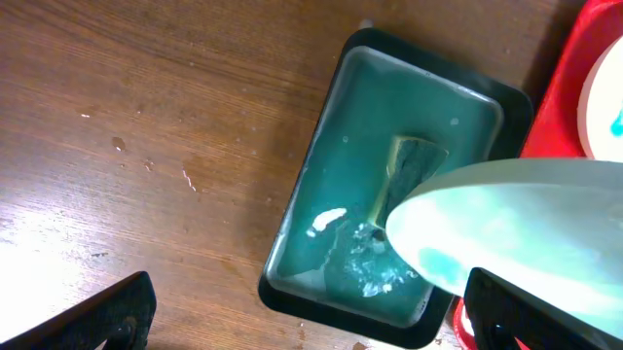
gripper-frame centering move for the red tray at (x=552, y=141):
right: 26 cm, down: 4 cm
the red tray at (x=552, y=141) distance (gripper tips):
36 cm
